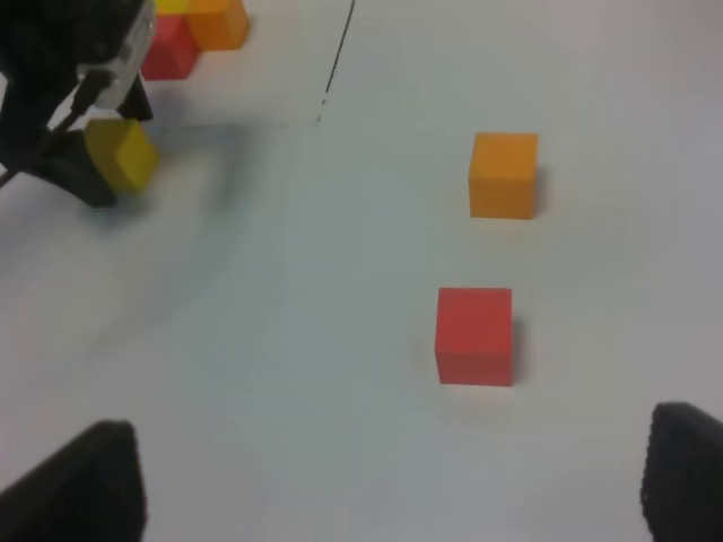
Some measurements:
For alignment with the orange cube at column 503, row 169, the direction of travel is right.
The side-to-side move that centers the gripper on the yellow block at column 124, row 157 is 165 millimeters to the left.
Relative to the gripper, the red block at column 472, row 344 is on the right.
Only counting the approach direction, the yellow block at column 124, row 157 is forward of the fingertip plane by 405 millimeters.
